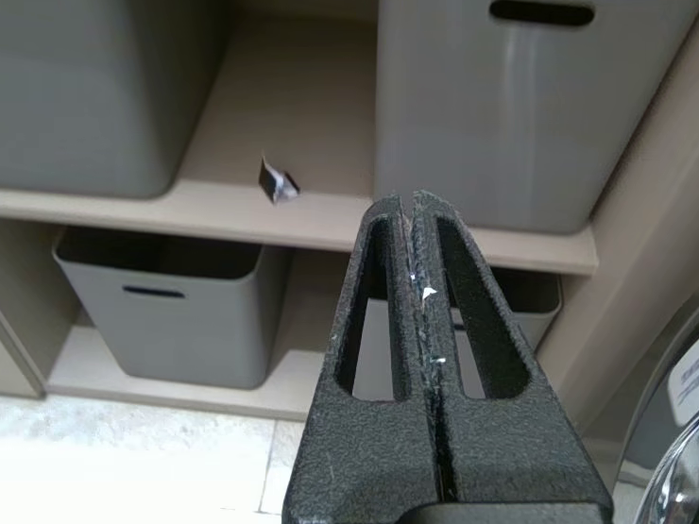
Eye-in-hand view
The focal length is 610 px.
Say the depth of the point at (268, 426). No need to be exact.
approx. 39 inches
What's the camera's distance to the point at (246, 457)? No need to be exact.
approx. 37 inches
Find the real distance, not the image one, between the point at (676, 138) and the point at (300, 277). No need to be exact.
approx. 29 inches
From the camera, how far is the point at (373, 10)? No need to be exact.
approx. 36 inches
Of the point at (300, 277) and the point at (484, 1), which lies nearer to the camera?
the point at (484, 1)
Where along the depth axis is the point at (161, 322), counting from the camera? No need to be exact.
approx. 32 inches
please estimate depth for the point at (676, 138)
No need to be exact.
approx. 19 inches
